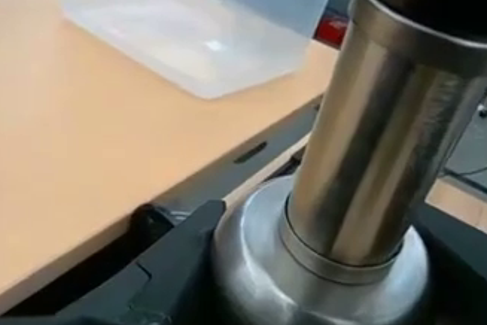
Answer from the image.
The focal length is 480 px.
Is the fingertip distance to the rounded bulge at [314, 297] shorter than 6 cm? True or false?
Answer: True
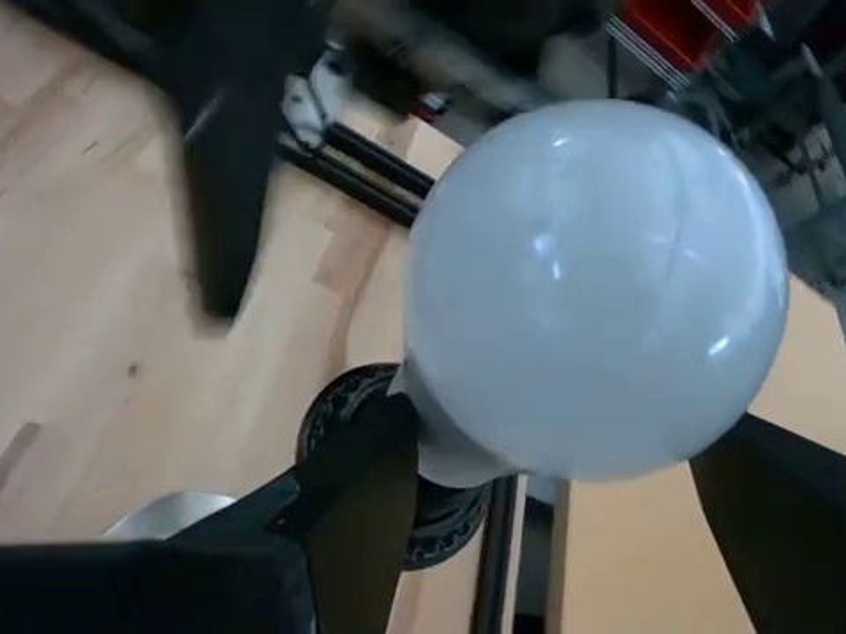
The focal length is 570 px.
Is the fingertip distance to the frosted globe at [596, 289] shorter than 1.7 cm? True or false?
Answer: False
